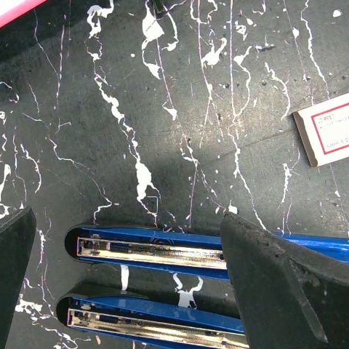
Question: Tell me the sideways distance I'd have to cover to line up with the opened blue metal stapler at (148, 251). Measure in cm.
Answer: 1.5 centimeters to the right.

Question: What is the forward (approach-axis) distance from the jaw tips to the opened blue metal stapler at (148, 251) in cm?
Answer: Approx. 1.5 centimeters.

